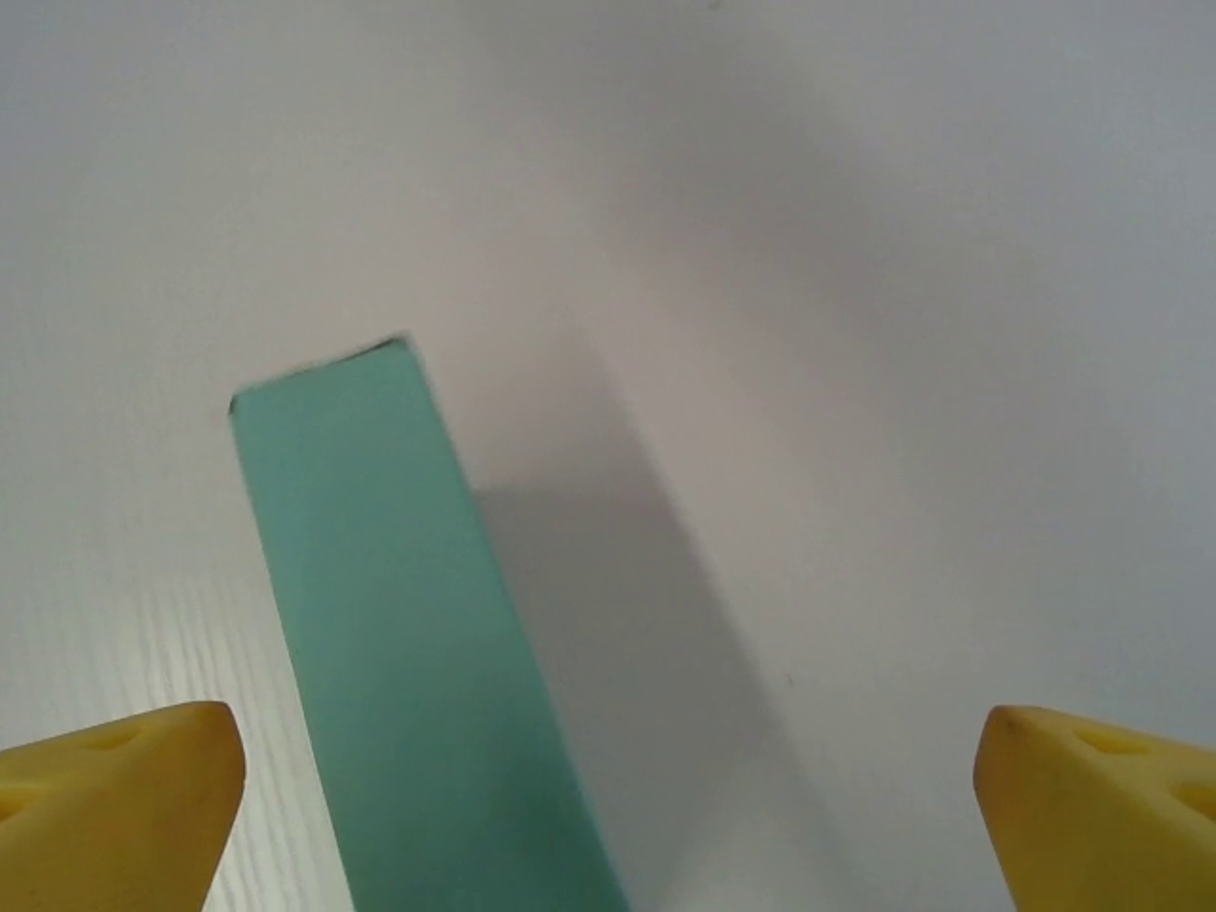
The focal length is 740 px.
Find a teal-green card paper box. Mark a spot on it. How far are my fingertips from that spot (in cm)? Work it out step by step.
Where the fingertips would meet: pixel (619, 737), depth ≈ 9.4 cm
Teal-green card paper box: pixel (453, 797), depth ≈ 12.6 cm
Ahead = object depth - fingertip depth = 12.6 - 9.4 = 3.2 cm
Right of the fingertips ≈ -2.8 cm
Down from the fingertips ≈ 2.3 cm
Distance = √(ahead² + right² + down²) = √(3.2² + (-2.8)² + 2.3²) = 4.8 cm
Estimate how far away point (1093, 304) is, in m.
0.30
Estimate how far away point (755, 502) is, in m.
0.26
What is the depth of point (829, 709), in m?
0.23
